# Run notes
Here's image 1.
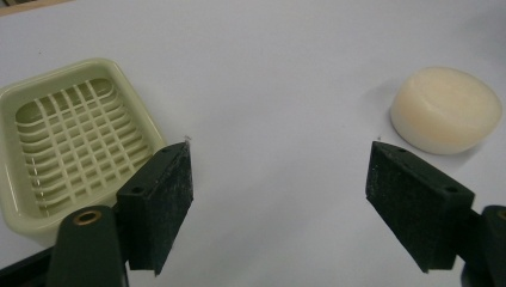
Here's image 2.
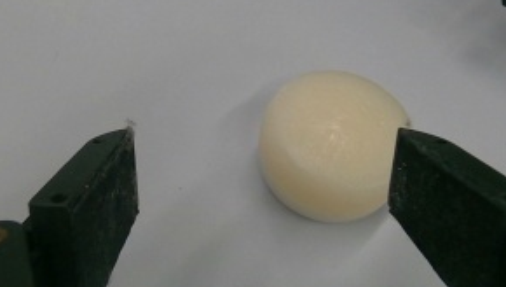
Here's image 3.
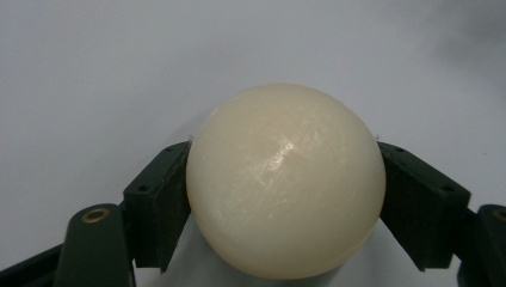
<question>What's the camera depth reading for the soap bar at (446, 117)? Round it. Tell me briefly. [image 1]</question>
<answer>The depth of the soap bar at (446, 117) is 17 cm.</answer>
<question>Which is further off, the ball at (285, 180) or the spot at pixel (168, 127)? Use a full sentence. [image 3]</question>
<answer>Out of the ball at (285, 180) and the spot at pixel (168, 127), the one further from the camera is the spot at pixel (168, 127).</answer>
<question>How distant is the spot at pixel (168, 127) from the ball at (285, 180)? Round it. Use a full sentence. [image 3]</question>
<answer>The 3D distance between the ball at (285, 180) and the spot at pixel (168, 127) comes to 8 cm.</answer>
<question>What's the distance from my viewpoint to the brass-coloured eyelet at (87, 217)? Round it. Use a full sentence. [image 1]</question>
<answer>The picture puts the brass-coloured eyelet at (87, 217) at a depth of 7 cm.</answer>
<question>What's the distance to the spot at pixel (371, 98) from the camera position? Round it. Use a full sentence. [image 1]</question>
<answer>The depth at the spot at pixel (371, 98) is 22 cm.</answer>
